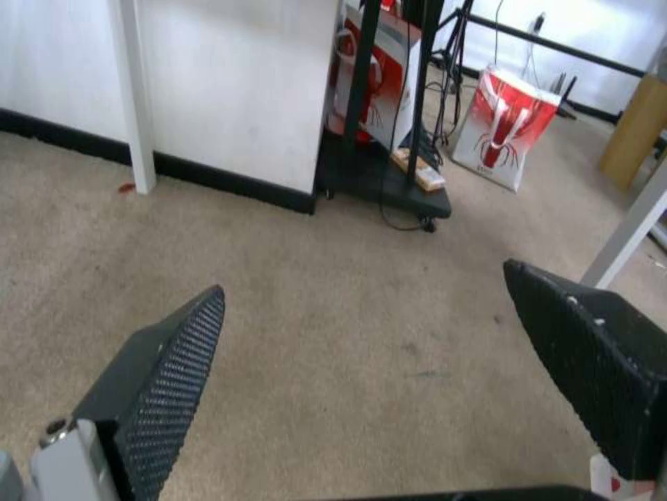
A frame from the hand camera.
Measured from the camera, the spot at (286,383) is 60.6 centimeters away.
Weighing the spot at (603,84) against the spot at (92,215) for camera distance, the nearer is the spot at (92,215).
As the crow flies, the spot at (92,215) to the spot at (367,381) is 67.9 centimeters.
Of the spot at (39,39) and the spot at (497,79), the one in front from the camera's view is the spot at (39,39).
